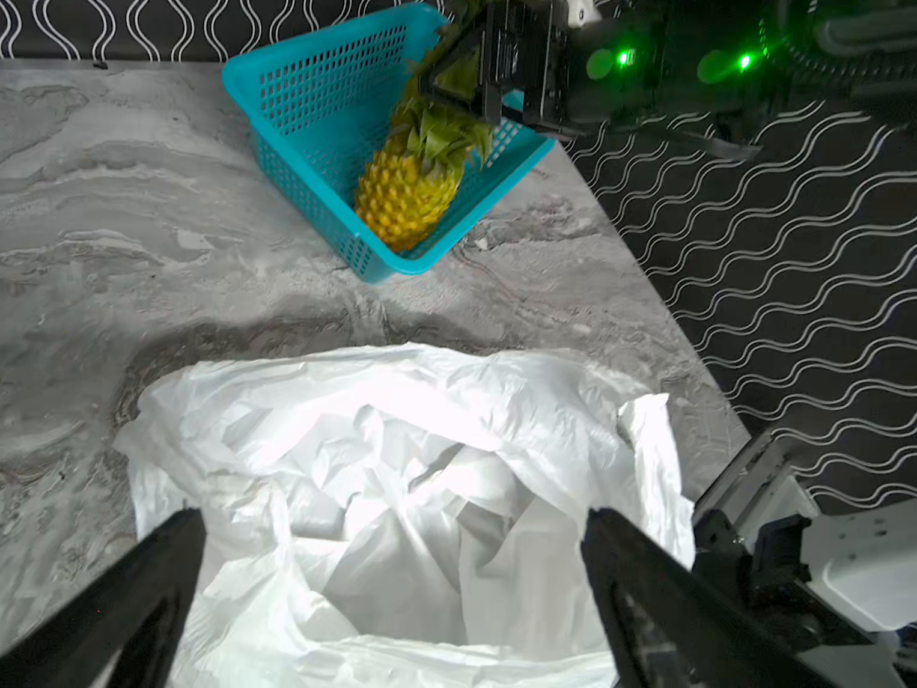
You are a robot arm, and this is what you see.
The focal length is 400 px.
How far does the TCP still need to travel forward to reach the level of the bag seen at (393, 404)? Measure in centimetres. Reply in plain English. Looks like 19.7 centimeters.
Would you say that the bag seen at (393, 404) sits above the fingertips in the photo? Yes.
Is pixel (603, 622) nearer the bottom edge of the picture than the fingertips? Yes.
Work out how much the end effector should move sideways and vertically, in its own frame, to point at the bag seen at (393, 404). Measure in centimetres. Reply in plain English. It's 0.5 centimeters to the left and 12.4 centimeters down.
